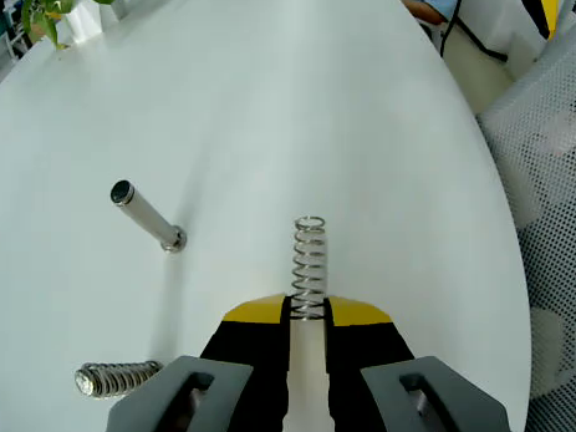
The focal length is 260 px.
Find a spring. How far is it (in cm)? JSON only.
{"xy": [307, 294], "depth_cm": 12.0}
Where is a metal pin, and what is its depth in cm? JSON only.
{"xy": [125, 197], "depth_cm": 9.1}
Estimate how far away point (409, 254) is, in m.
0.138
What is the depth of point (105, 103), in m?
0.211
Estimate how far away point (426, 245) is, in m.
0.140
